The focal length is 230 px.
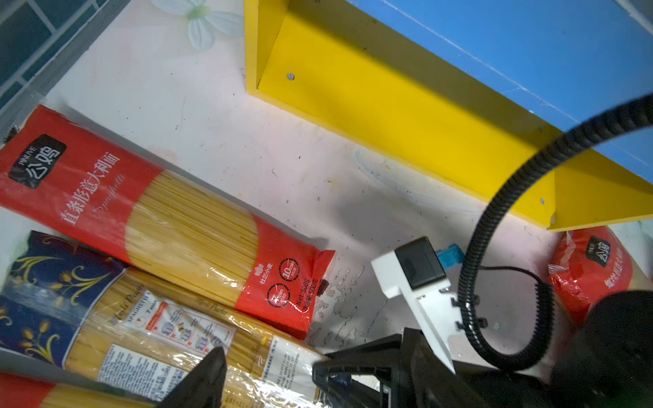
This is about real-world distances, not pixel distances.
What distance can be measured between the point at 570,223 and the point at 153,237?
0.549m

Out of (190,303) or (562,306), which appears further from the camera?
(562,306)

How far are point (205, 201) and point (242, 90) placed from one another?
0.143 metres

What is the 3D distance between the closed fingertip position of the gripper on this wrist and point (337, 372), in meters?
0.095

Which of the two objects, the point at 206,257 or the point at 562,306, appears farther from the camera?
the point at 562,306

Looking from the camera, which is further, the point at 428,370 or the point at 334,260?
the point at 334,260

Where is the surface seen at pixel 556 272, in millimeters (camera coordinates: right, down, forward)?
(339, 65, 324)

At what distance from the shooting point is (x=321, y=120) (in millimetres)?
286

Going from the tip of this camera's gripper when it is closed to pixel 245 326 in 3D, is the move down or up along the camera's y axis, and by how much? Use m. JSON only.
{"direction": "down", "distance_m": 0.034}

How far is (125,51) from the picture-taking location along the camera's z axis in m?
0.247

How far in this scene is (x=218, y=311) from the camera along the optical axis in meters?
0.200

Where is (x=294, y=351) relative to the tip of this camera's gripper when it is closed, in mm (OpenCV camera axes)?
(-20, 54, 107)

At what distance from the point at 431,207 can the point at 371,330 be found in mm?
174

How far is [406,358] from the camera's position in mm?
148

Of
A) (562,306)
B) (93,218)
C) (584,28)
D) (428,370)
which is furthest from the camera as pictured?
(562,306)

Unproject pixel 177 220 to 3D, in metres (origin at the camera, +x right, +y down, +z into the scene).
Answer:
(-0.125, -0.002, 0.203)

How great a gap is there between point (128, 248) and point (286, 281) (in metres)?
0.135

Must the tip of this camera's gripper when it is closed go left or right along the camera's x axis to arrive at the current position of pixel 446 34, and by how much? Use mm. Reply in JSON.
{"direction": "right", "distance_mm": 97}

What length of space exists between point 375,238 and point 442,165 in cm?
14.8

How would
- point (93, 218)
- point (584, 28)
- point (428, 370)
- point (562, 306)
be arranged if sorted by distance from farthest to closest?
point (562, 306)
point (584, 28)
point (93, 218)
point (428, 370)

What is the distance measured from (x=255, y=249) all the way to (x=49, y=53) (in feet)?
1.071

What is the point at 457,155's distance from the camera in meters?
0.336

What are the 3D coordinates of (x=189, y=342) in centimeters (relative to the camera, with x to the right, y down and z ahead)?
(-10.4, 9.1, 18.6)

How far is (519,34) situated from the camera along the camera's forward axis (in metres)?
0.197

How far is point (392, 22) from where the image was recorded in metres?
0.168

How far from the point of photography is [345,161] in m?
0.294

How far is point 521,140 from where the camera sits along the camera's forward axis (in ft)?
1.252
